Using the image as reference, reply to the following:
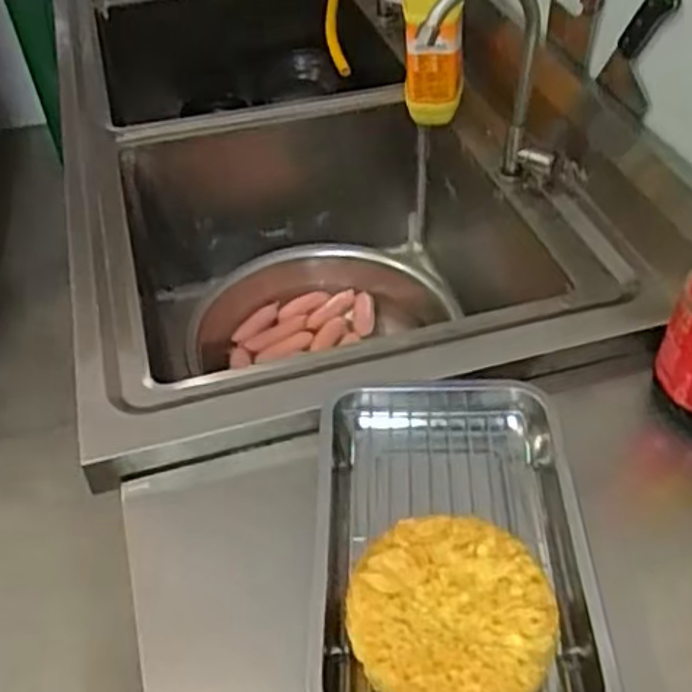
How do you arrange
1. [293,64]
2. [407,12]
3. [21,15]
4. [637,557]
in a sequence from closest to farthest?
[637,557] → [407,12] → [293,64] → [21,15]

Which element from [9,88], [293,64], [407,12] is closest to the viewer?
[407,12]

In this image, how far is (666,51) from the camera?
85.2cm

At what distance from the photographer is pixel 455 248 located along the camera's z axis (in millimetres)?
1461

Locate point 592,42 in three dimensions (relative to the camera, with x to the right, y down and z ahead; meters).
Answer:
(0.310, -0.381, 1.005)

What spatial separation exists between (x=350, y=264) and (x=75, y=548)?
75.6 cm

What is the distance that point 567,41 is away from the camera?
1.040 meters

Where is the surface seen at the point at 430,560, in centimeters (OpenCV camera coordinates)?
(5.9, 14.9, 58.4)

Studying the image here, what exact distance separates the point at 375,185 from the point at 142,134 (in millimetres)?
367

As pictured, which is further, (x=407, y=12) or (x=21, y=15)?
(x=21, y=15)

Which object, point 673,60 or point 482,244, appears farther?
point 482,244

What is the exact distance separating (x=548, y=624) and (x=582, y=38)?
763 millimetres

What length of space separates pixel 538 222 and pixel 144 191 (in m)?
0.553

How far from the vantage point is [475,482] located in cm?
74.9

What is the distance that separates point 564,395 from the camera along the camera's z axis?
924 mm

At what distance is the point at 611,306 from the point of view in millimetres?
852

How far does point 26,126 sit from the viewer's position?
2.659m

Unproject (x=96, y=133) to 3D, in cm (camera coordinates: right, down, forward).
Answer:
(-35.1, -30.0, 113.1)

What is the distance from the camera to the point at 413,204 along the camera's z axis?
131.6 centimetres

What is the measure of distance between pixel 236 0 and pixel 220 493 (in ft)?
4.091

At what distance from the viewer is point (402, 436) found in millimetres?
756

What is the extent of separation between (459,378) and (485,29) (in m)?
0.721

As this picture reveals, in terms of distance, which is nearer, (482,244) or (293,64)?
(482,244)
